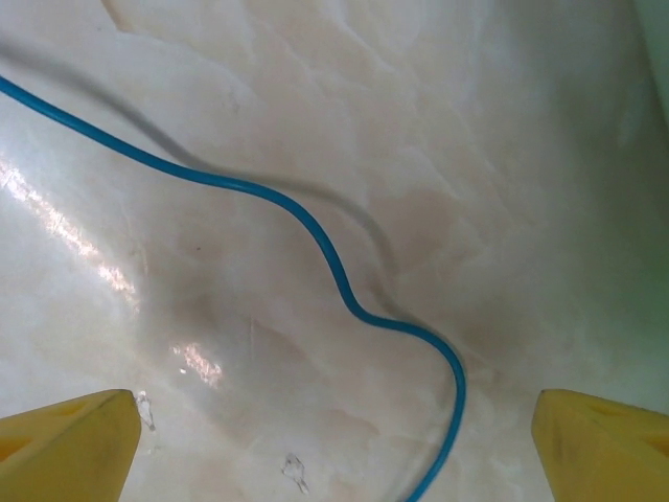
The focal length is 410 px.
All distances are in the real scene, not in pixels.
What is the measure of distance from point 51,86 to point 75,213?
0.102 ft

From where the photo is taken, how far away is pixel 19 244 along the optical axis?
0.107 meters

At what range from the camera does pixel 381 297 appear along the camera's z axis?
0.121 meters

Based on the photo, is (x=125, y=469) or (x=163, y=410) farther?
(x=163, y=410)

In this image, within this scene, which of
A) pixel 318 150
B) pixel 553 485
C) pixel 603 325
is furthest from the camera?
pixel 603 325

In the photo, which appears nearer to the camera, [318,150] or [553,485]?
[553,485]

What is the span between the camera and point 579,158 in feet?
0.378

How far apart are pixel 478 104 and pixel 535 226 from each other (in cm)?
3.9

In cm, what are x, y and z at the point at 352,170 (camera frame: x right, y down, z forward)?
(0.5, -2.3, 11.0)

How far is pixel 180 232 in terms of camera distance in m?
0.110

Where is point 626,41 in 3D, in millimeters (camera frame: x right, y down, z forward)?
(77, -57, 108)

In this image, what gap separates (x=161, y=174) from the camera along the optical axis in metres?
0.106

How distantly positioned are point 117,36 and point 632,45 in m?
0.131

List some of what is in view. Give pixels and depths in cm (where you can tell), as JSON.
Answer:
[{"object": "loose blue cable", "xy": [335, 267]}, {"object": "table", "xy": [470, 157], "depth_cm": 11.2}]

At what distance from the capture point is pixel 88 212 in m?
0.107

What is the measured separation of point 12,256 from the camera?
0.354 ft

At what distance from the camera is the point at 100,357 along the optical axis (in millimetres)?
118

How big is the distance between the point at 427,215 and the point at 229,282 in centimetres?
5.9
